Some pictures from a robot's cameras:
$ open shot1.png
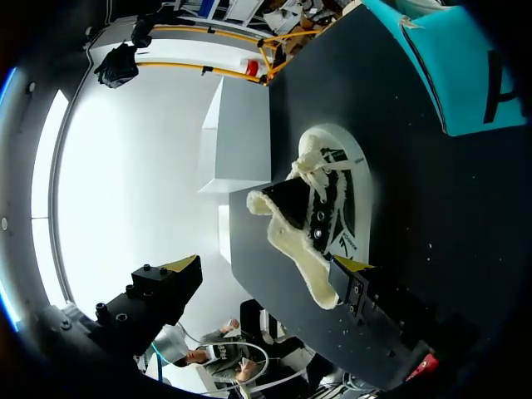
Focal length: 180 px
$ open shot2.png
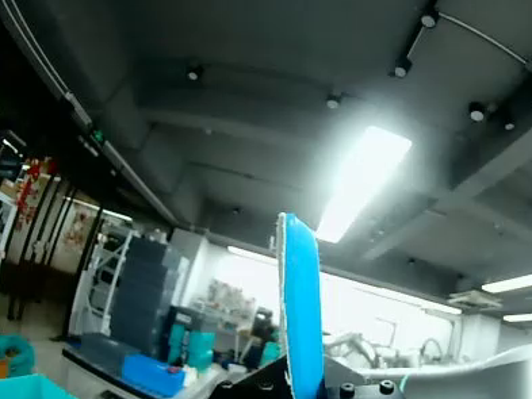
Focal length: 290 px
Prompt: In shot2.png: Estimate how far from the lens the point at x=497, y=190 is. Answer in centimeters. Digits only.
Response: 217.5

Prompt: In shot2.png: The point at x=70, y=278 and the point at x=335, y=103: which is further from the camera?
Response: point at x=70, y=278

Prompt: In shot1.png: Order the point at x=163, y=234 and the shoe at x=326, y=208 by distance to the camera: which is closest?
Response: shoe at x=326, y=208

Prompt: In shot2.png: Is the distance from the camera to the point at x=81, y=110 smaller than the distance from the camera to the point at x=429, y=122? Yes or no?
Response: no

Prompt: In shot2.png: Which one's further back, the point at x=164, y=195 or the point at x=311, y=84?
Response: point at x=164, y=195

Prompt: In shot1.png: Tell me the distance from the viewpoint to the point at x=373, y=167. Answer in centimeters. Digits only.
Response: 19.5

